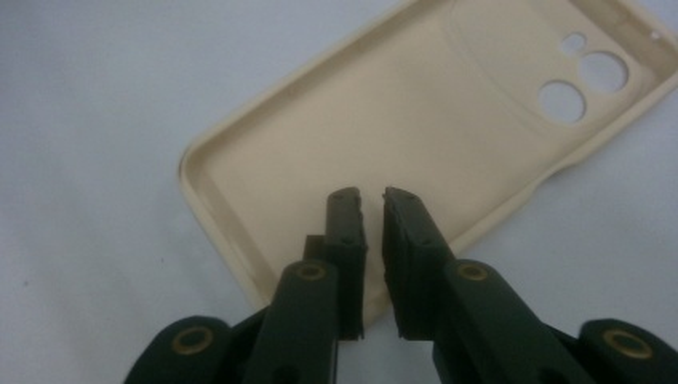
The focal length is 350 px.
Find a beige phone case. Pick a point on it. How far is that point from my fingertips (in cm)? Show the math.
Where the fingertips would meet: at (365, 212), depth ≈ 11.2 cm
Beige phone case: at (413, 114), depth ≈ 12.9 cm
Ahead = object depth - fingertip depth = 12.9 - 11.2 = 1.7 cm
Right of the fingertips ≈ 1.9 cm
Down from the fingertips ≈ -3.5 cm
Distance = √(ahead² + right² + down²) = √(1.7² + 1.9² + (-3.5)²) = 4.3 cm
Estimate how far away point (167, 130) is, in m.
0.132
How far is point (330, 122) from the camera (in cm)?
13.0
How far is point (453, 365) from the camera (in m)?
0.064
